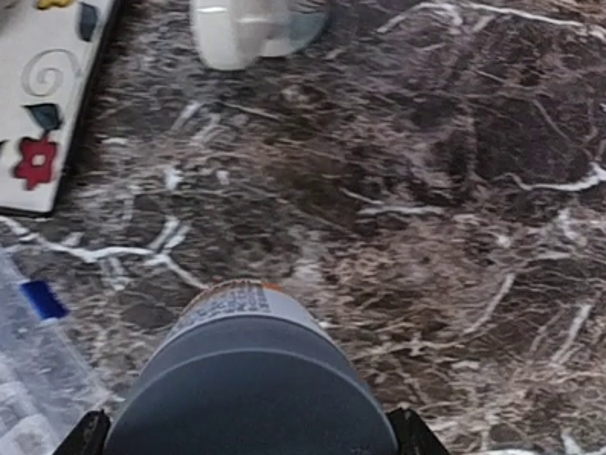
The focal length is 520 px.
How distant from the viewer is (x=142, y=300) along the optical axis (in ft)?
0.959

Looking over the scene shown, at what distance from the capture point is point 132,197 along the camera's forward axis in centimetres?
30.4

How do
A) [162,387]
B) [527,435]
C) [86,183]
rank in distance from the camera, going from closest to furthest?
1. [162,387]
2. [527,435]
3. [86,183]

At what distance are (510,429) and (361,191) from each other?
163 mm

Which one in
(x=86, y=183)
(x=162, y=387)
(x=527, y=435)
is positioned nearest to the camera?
(x=162, y=387)

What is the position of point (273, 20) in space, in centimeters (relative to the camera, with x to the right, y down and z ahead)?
(-1.4, -11.1, 26.6)

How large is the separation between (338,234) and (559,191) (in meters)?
0.137

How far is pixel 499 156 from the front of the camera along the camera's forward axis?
0.296 metres

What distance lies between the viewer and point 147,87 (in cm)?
31.7

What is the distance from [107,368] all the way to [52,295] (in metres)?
0.056

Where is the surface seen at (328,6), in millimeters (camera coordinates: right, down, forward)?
(18, -137, 308)

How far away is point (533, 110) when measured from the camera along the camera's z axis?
0.984ft

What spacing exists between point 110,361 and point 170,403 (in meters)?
0.232

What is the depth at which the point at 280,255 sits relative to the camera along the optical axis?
293 mm

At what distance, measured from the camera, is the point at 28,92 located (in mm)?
312

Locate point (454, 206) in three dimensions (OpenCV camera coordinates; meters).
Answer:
(0.087, -0.011, 0.292)

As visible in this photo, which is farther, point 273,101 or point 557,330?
point 273,101

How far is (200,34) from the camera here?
0.651 ft

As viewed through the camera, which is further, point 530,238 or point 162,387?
point 530,238

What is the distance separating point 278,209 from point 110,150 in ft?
0.373

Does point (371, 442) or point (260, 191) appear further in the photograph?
point (260, 191)

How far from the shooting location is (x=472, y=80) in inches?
12.03

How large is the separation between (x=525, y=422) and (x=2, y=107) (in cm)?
38.8
